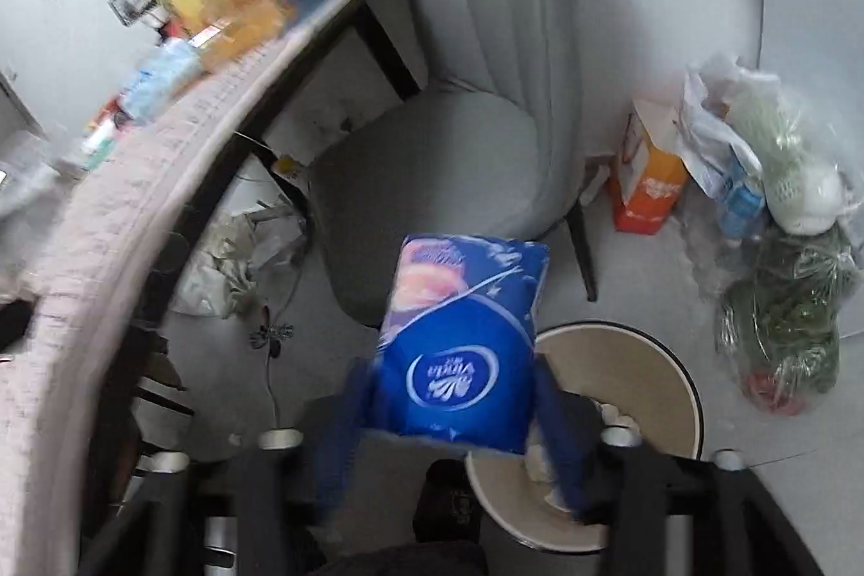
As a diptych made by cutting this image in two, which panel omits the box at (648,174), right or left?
left

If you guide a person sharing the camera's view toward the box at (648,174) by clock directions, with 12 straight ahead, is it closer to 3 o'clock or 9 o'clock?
3 o'clock

